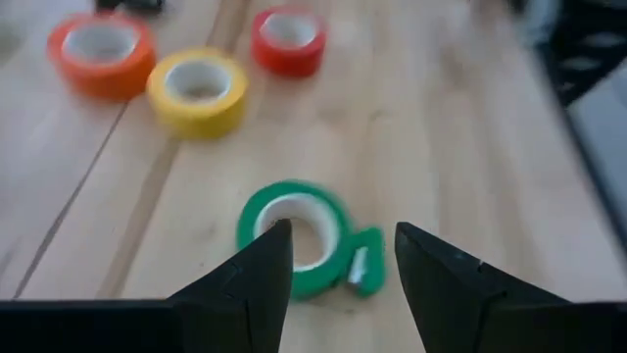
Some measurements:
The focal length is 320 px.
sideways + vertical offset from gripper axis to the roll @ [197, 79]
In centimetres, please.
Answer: left: 9, up: 5
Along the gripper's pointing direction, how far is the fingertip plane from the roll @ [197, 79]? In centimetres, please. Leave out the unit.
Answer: 13
